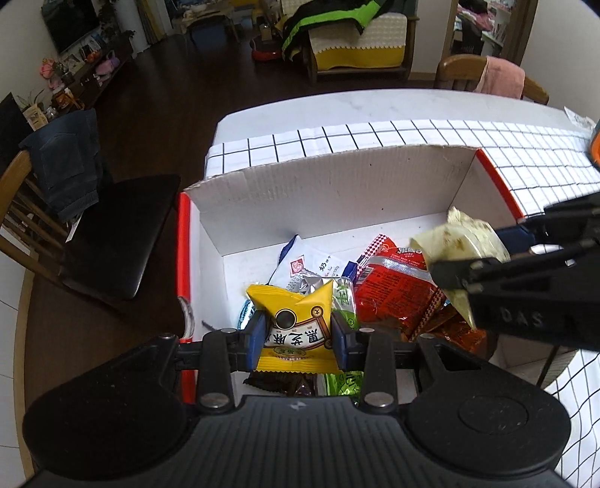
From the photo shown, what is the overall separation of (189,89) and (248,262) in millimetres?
2236

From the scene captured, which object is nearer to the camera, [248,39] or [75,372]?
[75,372]

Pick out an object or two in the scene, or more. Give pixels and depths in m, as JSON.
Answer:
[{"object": "yellow snack packet", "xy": [294, 319], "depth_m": 0.144}, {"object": "red seal", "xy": [297, 266], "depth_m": 0.270}, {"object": "dark seat", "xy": [108, 240], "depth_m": 0.712}, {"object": "black grid", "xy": [412, 135], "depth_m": 0.385}]

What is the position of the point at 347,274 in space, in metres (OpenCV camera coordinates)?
(0.048, 0.022, 0.261)

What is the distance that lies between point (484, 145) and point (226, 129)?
43.6 cm

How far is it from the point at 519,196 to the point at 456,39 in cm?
342.7

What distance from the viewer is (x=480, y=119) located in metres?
0.412

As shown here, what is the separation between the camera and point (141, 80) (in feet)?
7.288

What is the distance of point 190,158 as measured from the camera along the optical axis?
4.760ft

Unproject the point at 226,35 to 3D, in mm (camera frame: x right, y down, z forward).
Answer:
(-856, -2609, 2605)

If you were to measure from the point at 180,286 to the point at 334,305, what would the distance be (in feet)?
0.398

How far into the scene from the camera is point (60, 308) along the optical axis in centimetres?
106.5

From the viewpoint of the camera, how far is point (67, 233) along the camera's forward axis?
2.387 ft

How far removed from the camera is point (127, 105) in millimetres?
1957

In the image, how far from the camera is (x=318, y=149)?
377mm

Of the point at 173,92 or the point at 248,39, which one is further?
the point at 248,39

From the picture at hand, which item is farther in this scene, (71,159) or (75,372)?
(75,372)

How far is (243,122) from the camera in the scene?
427 millimetres
